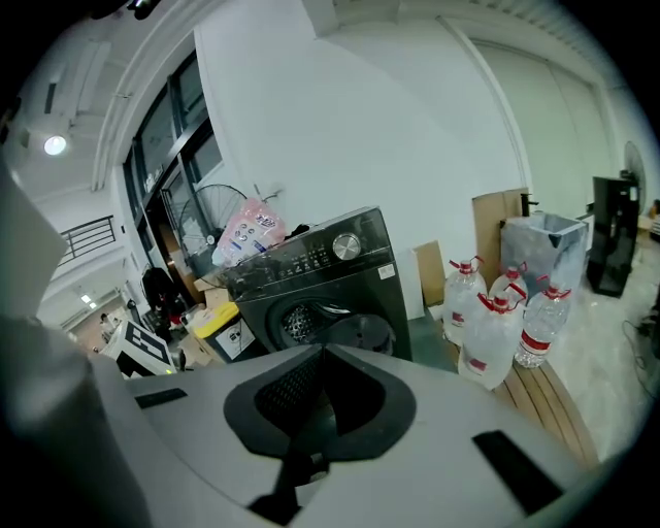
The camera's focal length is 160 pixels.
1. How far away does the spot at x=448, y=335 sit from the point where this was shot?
820 mm
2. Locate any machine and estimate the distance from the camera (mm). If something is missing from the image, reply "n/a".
x=319, y=258, 394 mm
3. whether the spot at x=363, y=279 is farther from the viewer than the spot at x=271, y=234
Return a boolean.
false
